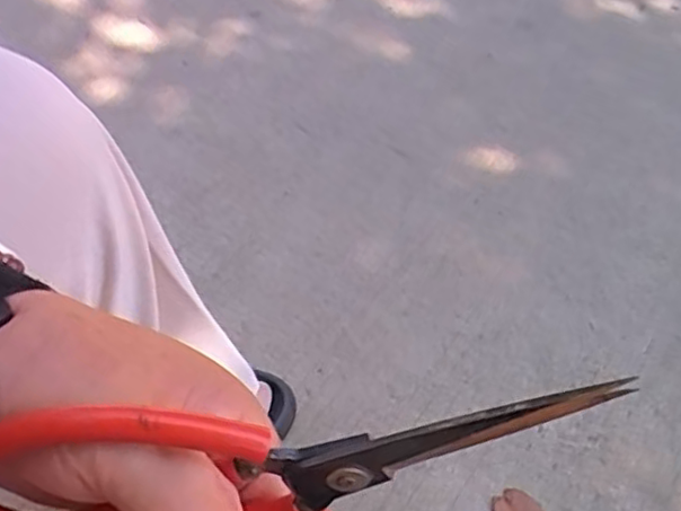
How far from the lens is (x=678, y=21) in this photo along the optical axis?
4.487ft

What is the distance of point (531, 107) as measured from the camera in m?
1.176

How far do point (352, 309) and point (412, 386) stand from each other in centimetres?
12.4

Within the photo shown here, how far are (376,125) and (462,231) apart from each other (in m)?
0.248

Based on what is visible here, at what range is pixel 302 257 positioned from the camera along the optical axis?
3.064 feet

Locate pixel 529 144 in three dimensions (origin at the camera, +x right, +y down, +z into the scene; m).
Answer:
(0.302, -0.175, 1.117)

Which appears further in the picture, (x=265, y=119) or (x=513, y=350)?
(x=265, y=119)

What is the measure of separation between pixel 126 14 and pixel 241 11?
20.0 cm

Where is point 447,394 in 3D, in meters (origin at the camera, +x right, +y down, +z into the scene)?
(0.128, 0.167, 0.821)

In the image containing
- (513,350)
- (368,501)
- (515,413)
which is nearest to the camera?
(515,413)

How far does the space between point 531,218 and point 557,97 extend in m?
0.312

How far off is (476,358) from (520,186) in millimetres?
314

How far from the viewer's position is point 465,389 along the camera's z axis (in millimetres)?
826

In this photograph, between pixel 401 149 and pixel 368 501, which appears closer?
pixel 368 501

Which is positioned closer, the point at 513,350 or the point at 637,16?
the point at 513,350

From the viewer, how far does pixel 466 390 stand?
82.4cm

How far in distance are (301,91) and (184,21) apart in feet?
0.891

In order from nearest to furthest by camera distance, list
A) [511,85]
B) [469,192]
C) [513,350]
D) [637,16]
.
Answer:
[513,350], [469,192], [511,85], [637,16]

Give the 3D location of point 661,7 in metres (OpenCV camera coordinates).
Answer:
(0.639, -0.492, 1.406)

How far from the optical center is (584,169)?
1073 millimetres

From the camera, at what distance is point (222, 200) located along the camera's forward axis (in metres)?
1.008

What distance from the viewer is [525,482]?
0.748 m

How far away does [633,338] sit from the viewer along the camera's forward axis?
2.871 ft
